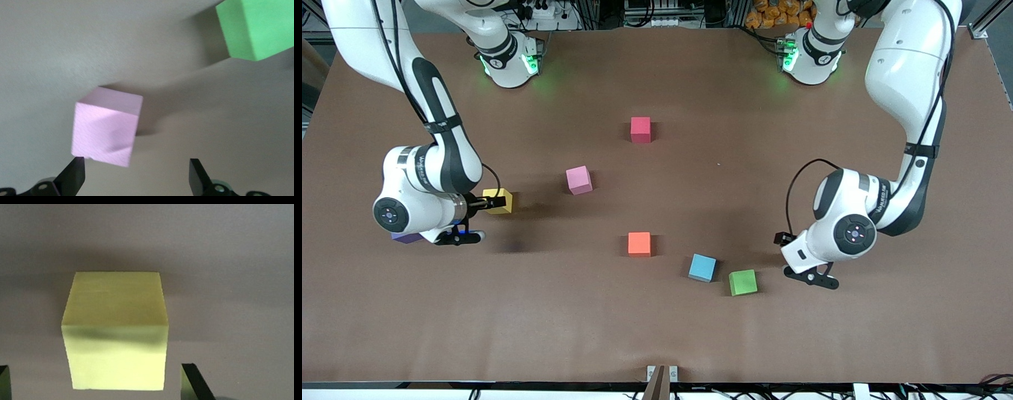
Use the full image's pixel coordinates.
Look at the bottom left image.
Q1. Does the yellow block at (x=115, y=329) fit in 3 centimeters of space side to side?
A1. no

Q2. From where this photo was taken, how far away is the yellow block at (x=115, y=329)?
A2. roughly 168 millimeters

